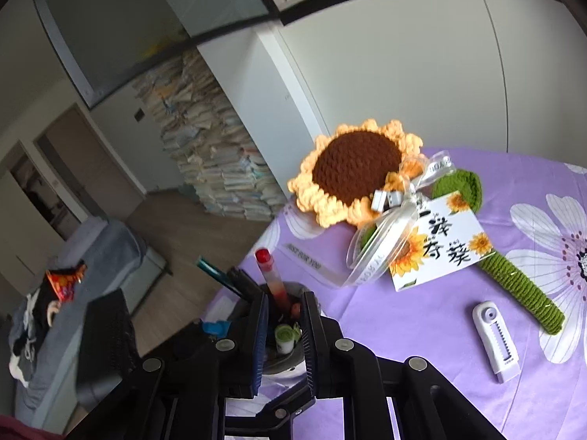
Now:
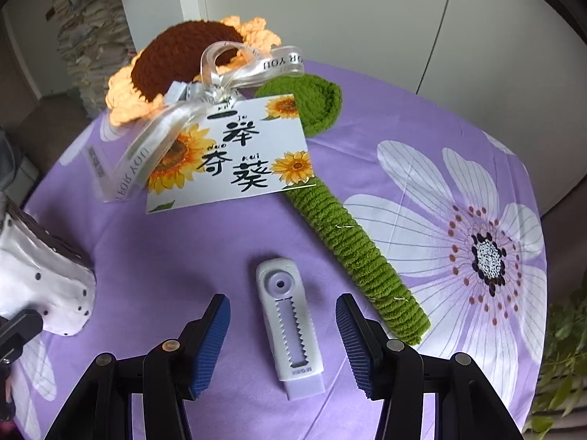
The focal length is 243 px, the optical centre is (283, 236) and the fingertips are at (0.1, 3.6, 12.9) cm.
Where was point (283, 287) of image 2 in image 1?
[492, 316]
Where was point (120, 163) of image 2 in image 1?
[364, 258]
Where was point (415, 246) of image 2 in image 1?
[547, 274]
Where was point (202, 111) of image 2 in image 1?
[415, 215]
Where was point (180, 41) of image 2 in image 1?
[360, 154]
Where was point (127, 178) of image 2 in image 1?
[371, 268]
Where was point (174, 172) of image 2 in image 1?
[407, 260]
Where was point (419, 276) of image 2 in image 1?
[553, 292]
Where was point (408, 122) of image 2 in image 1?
[520, 183]
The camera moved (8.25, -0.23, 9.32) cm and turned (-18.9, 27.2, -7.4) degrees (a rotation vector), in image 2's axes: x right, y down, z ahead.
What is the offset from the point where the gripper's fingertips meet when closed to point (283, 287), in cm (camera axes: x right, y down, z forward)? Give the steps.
Same point in image 1: (492, 316)
Lens distortion: too large to triangulate
Estimated depth ≈ 12.3 cm
Right of the camera = (x - centre x) × depth / focal length = (283 - 283) × 12.3 / 243 = 0.0 cm
Down from the camera = (y - centre y) × depth / focal length = (287 - 236) × 12.3 / 243 = 2.6 cm
From the fingertips = (right, down, depth) - fingertips = (0.0, 2.6, 12.3) - (0.1, 3.6, 12.9) = (-0.1, -1.0, -0.6) cm
Would the fingertips close on that exact spot? maybe
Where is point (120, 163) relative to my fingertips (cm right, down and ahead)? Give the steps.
Same point in image 1: (364, 258)
Lens distortion: too large to triangulate
Estimated depth ≈ 13.6 cm
Right of the camera ≈ -11.4 cm
Down from the camera ≈ -5.1 cm
From the fingertips = (right, down, depth) - fingertips = (-11.4, -5.1, 13.6) - (0.1, 3.6, 12.9) = (-11.5, -8.7, 0.7) cm
Would the fingertips close on that exact spot? no
